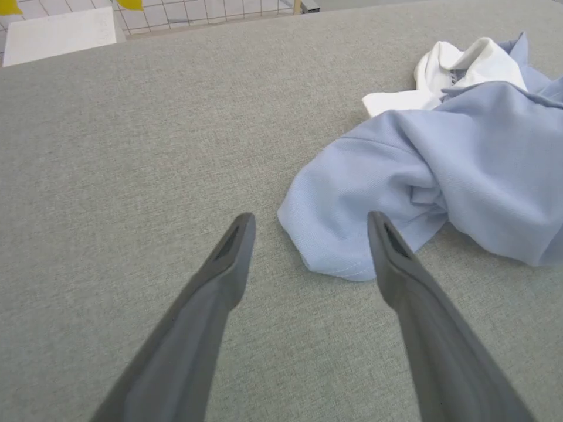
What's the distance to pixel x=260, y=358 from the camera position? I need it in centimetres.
17.2 cm

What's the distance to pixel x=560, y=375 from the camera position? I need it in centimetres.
18.5 cm

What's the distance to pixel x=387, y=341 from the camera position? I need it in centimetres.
18.0 cm

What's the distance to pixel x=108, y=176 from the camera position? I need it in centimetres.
21.2 cm

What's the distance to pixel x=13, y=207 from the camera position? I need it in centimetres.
20.0 cm

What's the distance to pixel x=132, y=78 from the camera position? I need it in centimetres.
25.9 cm

